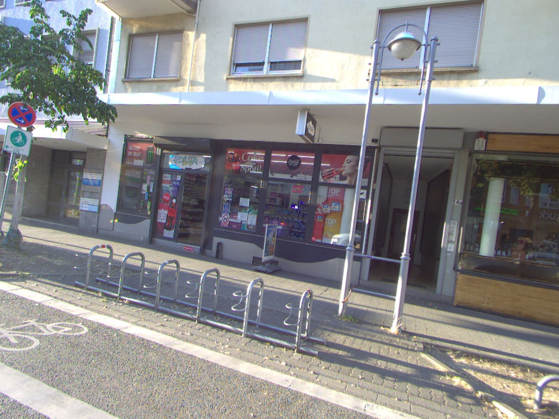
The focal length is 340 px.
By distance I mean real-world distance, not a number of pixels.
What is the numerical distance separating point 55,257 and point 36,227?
5.04 m

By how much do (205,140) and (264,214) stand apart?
261cm

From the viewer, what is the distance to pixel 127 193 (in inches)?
433

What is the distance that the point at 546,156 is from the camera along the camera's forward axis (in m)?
7.10

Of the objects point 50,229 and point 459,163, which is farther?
point 50,229

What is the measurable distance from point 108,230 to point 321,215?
715 centimetres

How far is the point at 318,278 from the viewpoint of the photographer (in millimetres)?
8658

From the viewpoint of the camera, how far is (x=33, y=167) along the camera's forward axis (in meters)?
12.8

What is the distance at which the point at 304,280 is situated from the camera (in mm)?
8331

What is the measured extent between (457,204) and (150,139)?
8.75m

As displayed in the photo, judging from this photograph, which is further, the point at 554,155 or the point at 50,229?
the point at 50,229

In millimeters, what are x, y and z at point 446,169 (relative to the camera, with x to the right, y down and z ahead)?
(4594, -1069, 9783)

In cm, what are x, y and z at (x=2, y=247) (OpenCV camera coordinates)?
(-566, 75, 678)

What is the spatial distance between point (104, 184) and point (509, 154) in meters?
11.3

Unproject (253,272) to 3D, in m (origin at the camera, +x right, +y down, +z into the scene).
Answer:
(-0.64, 1.48, 8.30)

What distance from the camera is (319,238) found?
8.81m

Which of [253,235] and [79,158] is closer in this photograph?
[253,235]

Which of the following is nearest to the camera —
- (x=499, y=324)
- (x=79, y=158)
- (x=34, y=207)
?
(x=499, y=324)

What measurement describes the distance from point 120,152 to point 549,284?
38.7 feet

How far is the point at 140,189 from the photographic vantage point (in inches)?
428

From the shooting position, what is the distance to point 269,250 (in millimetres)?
8770

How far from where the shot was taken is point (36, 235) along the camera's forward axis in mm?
9643

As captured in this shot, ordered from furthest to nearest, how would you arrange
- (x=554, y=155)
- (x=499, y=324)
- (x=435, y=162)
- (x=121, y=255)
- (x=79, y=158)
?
(x=79, y=158)
(x=435, y=162)
(x=121, y=255)
(x=554, y=155)
(x=499, y=324)
